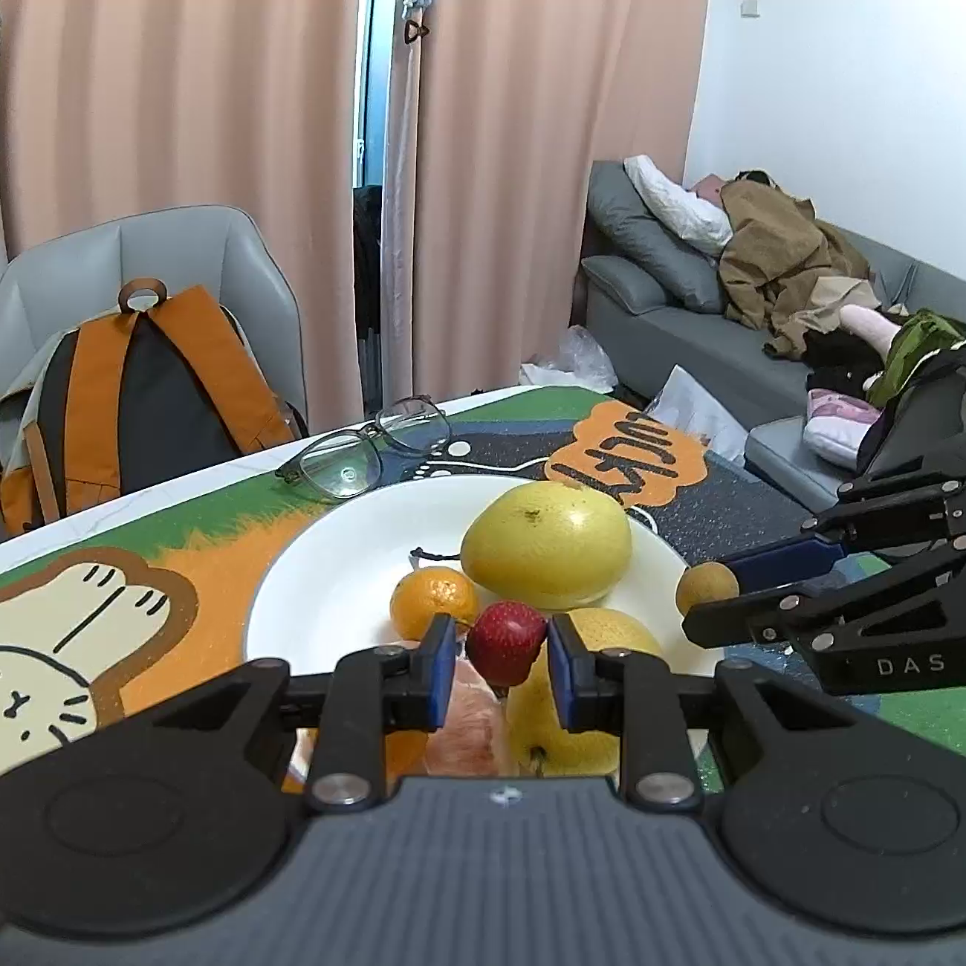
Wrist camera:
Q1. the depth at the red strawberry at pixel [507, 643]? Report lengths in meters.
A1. Around 0.144 m.

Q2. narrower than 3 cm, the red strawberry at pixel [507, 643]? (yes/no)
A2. Yes

